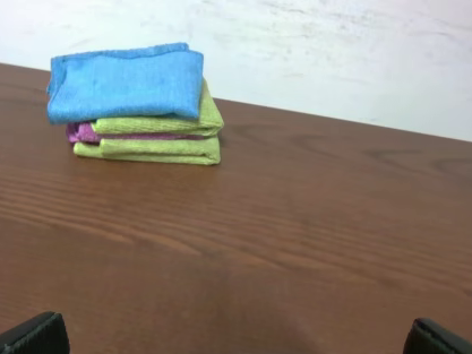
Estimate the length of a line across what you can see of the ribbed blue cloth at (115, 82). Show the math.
True size: about 16.9 cm
Opposite edges: (49, 85), (201, 80)
Apparent size = sqrt((201 - 49)^2 + (85 - 80)^2) = 152 px
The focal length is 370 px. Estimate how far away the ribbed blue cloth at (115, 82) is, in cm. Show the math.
Distance from the camera = focal length * true size / apparent size = 370 * 16.9 / 152 = 41.1 cm
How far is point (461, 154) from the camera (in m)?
0.557
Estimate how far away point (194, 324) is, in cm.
27.0
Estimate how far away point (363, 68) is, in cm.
58.5
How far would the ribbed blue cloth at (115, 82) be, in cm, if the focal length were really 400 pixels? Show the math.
Distance from the camera = focal length * true size / apparent size = 400 * 16.9 / 152 = 44.5 cm
